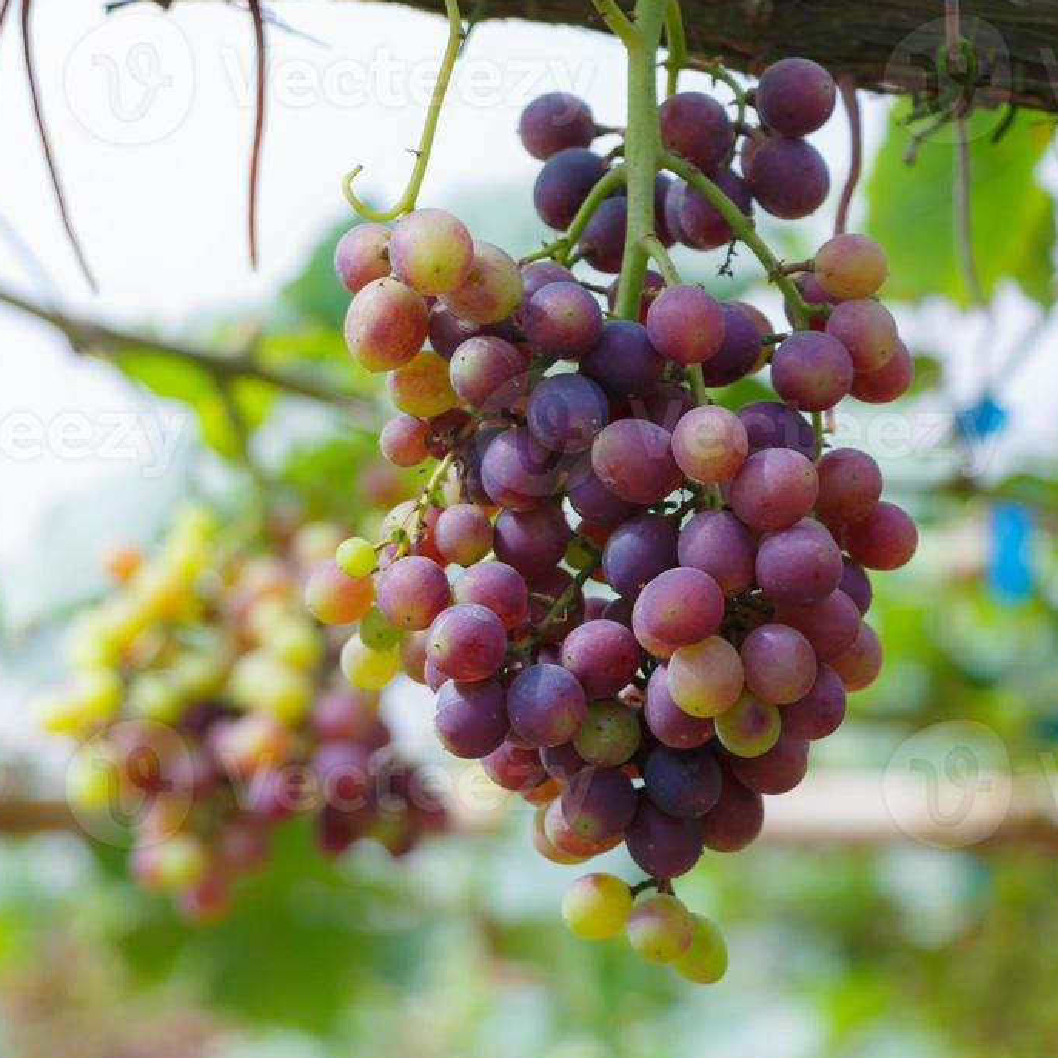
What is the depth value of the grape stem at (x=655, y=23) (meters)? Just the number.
0.64
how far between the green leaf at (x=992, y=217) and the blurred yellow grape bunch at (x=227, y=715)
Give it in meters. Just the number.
0.35
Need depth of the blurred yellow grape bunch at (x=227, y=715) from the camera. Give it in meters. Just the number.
1.06
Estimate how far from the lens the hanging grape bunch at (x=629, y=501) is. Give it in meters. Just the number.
0.60
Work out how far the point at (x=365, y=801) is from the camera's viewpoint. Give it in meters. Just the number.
0.98
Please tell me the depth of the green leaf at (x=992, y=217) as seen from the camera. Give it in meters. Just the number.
0.91
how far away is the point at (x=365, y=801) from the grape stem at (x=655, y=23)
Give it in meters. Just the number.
0.41
